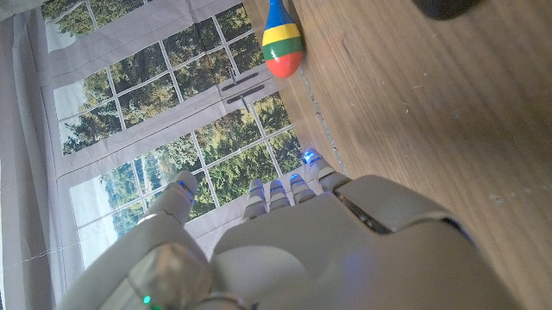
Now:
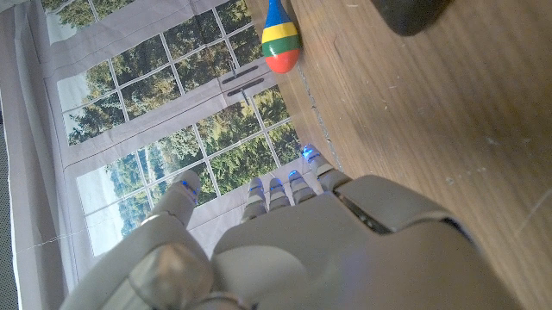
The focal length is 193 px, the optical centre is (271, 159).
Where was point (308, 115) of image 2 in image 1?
[311, 122]
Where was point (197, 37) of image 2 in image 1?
[197, 45]
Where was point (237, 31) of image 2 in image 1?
[237, 38]
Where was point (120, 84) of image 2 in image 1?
[118, 92]
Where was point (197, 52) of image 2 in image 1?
[197, 60]
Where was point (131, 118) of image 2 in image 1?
[128, 126]
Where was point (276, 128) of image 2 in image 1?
[277, 136]
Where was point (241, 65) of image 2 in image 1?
[241, 71]
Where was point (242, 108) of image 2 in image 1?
[242, 115]
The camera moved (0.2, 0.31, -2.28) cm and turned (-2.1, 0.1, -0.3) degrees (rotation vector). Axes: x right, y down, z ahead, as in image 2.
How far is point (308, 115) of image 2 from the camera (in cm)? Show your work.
In image 1: (311, 122)
Lens distortion: small
With the camera's turn undone = (311, 122) rotated by (2.1, -0.1, 0.3) degrees = (311, 115)
Shift in x = 311 - 308 = 3 px, too small to triangulate
Depth by eye ≈ 40.1 cm
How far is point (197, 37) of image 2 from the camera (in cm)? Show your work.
In image 1: (197, 45)
Lens distortion: small, but non-square pixels can throw off triangulation
Depth by eye ≈ 66.5 cm
